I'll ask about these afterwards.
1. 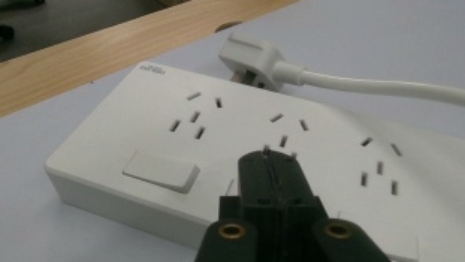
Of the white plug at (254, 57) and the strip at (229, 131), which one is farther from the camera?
white plug
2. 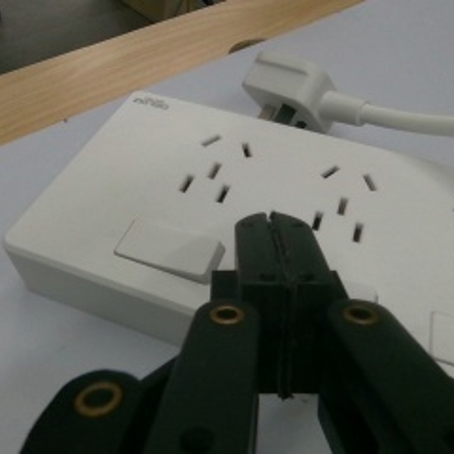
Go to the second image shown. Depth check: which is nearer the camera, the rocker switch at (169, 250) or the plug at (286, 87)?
rocker switch
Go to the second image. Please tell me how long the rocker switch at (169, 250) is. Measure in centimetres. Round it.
3
